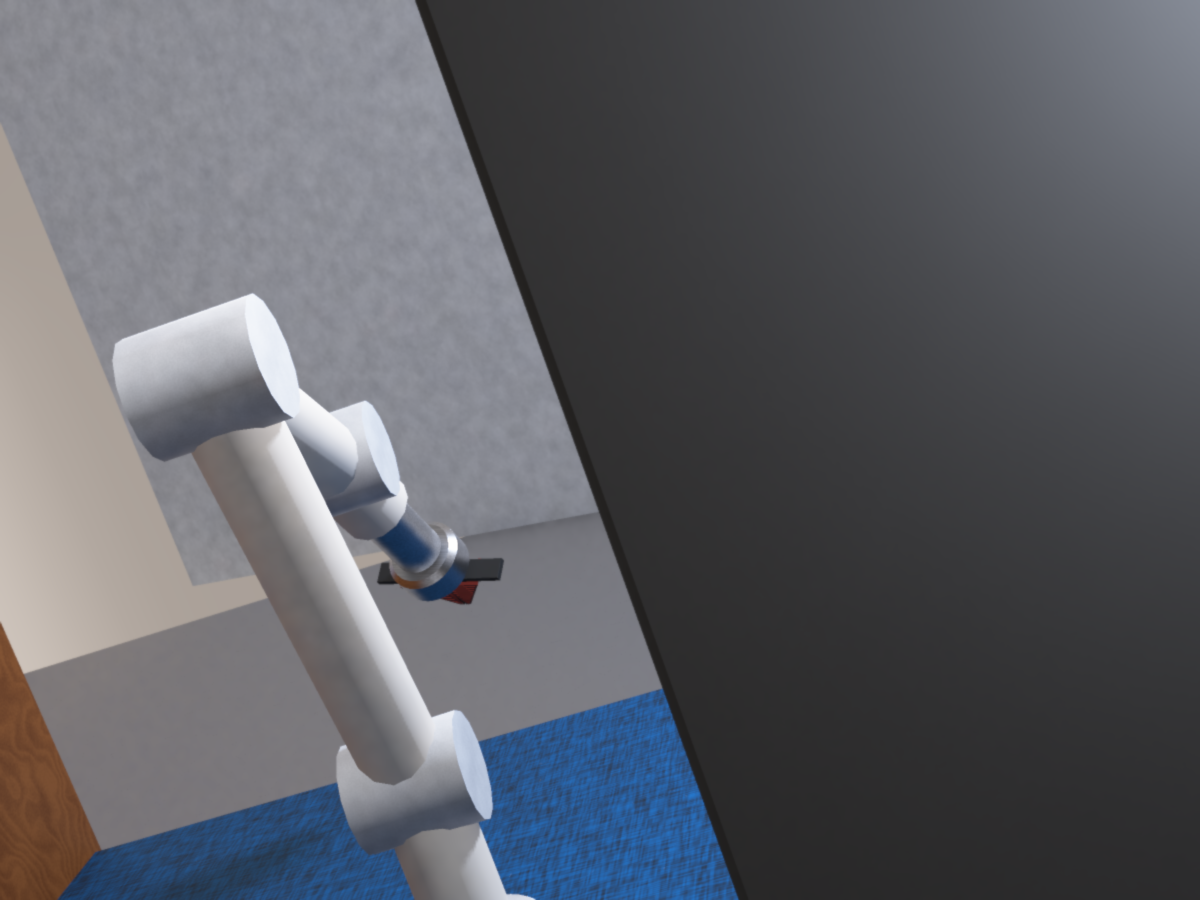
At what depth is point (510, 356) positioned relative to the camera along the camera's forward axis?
17.703 feet

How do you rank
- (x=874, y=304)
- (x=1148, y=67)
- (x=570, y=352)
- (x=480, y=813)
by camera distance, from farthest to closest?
(x=480, y=813) > (x=570, y=352) > (x=874, y=304) > (x=1148, y=67)

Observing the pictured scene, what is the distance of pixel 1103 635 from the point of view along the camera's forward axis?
0.589 m

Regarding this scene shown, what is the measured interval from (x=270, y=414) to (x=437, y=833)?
0.324m

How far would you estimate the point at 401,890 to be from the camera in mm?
1410

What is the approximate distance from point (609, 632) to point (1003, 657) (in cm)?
369.1

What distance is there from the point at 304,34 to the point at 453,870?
450.8 centimetres

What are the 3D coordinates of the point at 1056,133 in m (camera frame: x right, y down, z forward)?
(0.140, -0.097, 0.544)

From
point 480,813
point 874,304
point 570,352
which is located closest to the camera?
point 874,304

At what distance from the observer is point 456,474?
566.2 centimetres

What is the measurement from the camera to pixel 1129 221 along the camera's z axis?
21.46 inches

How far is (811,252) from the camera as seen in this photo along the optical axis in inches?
22.79

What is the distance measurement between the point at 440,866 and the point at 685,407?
25.55 inches

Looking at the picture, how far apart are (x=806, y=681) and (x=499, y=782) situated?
38.13 inches

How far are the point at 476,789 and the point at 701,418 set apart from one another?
62.5 cm

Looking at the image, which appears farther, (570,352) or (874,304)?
(570,352)

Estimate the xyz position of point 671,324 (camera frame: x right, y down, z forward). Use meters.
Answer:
(0.024, -0.043, 0.602)

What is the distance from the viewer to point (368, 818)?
115.8 centimetres

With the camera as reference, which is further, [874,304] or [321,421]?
[321,421]

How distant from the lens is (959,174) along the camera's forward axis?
557 mm

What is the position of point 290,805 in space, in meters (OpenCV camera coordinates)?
(-0.294, 0.338, 1.685)

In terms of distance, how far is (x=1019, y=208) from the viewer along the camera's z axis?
21.82 inches

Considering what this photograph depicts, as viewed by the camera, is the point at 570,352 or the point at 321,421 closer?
the point at 570,352
